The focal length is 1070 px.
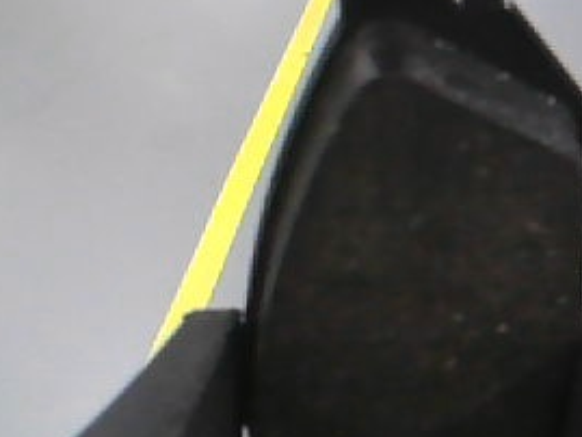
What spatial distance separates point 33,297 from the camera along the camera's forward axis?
5.677 feet

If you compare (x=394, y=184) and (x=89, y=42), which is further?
(x=89, y=42)

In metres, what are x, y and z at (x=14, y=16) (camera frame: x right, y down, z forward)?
(-0.642, -0.475, 2.538)

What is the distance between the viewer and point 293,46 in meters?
2.363

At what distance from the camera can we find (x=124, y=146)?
2.070 metres

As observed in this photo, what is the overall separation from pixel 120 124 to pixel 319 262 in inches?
81.03

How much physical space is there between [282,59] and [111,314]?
0.843m

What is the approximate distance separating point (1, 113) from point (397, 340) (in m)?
2.169

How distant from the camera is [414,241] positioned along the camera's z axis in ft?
0.366

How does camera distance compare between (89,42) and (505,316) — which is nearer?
(505,316)

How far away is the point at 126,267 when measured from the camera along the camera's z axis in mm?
1782

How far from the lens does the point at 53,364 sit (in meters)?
1.611

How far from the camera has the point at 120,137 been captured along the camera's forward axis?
6.884 feet

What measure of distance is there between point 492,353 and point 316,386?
19 millimetres

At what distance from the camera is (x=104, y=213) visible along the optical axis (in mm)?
1903

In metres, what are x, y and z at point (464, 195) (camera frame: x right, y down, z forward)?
(0.018, -0.002, 0.110)

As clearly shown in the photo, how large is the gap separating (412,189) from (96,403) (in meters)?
1.483

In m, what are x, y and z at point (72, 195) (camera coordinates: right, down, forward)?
(-0.384, -0.043, 1.948)

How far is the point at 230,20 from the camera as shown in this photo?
2.490 metres

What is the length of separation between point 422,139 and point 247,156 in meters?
1.919
